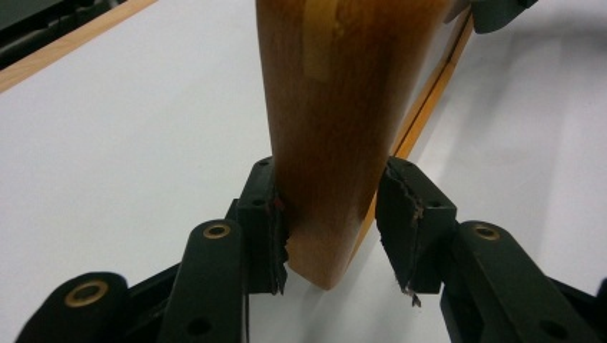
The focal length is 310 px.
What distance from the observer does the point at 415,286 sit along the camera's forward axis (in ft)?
0.261

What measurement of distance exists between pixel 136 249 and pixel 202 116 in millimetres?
102

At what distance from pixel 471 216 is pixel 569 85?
13.4 centimetres

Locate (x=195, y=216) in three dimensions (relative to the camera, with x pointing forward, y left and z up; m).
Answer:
(0.173, 0.060, -0.025)

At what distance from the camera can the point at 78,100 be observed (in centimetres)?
25.0

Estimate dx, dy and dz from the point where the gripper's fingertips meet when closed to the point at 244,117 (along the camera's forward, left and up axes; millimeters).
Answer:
(111, 47, 33)

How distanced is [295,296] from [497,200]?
0.115 meters

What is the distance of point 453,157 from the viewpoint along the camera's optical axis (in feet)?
0.595

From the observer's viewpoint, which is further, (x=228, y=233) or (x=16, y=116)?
(x=16, y=116)

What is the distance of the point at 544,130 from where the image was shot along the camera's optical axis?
187mm

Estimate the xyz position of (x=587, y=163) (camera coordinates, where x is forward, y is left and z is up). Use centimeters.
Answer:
(16.9, -15.6, 0.4)

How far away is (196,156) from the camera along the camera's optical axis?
0.659 ft

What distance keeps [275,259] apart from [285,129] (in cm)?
3.4

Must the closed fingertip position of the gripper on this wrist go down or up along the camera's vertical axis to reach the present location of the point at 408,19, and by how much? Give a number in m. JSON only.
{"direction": "up", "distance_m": 0.018}

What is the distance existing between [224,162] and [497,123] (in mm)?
173

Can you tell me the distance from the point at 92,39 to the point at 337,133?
36.7cm

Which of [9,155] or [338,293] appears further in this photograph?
[9,155]

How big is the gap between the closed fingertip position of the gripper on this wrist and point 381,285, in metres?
0.073

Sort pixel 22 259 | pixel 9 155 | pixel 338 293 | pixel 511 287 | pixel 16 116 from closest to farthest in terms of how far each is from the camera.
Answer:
pixel 511 287
pixel 338 293
pixel 22 259
pixel 9 155
pixel 16 116

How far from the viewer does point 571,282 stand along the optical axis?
13.4 cm

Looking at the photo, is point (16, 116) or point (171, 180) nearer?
point (171, 180)

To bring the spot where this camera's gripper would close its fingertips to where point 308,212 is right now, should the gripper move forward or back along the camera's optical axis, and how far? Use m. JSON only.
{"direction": "back", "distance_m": 0.023}

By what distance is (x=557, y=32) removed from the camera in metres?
0.245

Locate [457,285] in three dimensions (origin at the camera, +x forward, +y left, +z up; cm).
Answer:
(7.0, -3.5, -2.6)

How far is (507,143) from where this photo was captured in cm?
18.4

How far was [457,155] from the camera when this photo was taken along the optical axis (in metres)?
0.182

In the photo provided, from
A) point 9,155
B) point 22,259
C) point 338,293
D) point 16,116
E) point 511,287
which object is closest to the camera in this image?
point 511,287
